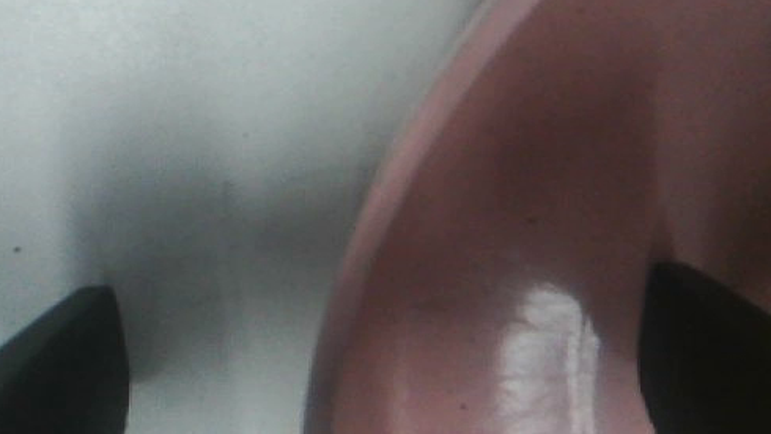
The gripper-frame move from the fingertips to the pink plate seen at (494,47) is 1.6 cm right, 4.6 cm up and 0.3 cm back.
